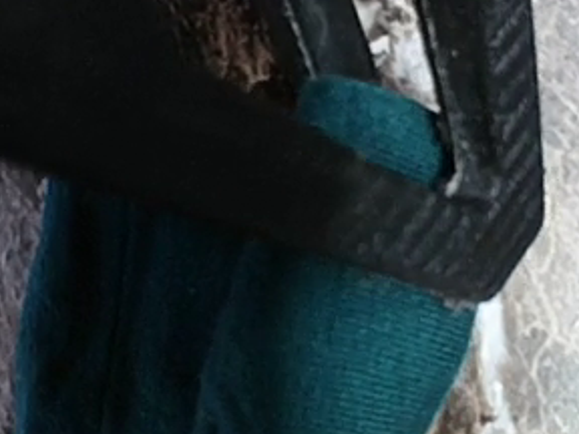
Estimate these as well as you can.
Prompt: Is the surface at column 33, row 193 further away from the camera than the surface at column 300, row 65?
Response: Yes.

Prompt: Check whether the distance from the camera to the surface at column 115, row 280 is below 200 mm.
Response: Yes.

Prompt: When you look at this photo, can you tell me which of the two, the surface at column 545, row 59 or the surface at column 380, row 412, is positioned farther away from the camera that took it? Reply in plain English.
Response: Probably the surface at column 545, row 59.

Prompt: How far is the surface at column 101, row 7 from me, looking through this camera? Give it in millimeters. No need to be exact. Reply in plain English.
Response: I'd say 36 mm.

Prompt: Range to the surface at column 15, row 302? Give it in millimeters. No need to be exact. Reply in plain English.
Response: Estimated at 123 mm.

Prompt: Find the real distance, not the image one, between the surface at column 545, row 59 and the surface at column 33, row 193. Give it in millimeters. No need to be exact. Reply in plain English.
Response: My estimate is 95 mm.

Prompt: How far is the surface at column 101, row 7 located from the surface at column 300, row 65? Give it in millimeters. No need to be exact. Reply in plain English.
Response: Estimated: 60 mm.

